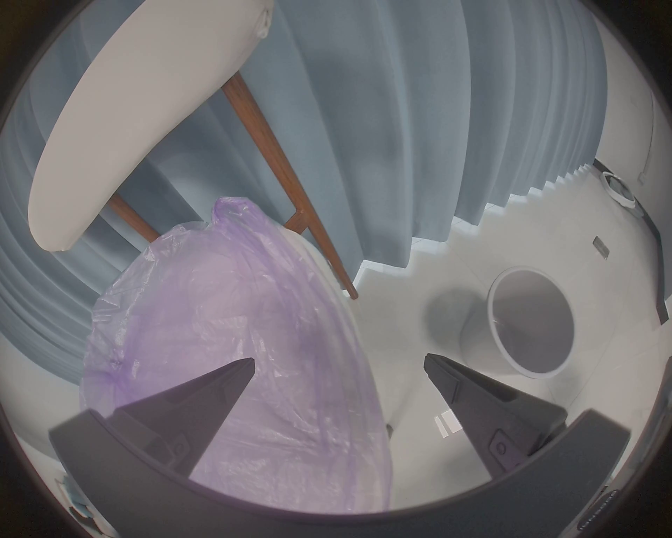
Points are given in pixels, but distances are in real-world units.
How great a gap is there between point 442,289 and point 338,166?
48.4 centimetres

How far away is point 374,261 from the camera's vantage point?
63.6cm

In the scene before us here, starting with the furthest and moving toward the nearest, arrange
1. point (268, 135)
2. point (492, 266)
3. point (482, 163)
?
point (492, 266) > point (482, 163) > point (268, 135)

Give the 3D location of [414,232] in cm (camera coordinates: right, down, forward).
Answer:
(28.2, -13.4, 61.9)

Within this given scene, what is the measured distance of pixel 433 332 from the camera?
0.482 metres

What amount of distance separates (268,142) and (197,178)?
0.178 m

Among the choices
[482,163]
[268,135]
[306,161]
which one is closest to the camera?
[268,135]

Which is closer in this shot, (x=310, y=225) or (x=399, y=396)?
(x=310, y=225)

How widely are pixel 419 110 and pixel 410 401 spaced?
0.686 m

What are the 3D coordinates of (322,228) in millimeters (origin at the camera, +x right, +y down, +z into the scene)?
(-28, -78, 343)

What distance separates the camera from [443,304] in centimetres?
51.6

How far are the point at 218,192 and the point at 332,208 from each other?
245mm

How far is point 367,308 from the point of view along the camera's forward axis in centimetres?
58.4

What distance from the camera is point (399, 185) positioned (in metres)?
0.344

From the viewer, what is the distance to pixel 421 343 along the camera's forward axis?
47.7cm

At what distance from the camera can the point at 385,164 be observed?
1.036 ft

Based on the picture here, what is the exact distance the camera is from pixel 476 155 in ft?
1.270

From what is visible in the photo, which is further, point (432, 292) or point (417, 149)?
point (432, 292)

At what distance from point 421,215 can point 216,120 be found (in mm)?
596

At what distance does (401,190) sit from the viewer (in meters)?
0.353

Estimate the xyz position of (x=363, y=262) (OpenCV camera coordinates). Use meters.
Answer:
(0.104, -0.026, 0.686)

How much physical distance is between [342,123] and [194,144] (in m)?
0.272

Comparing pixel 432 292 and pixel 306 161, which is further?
pixel 432 292
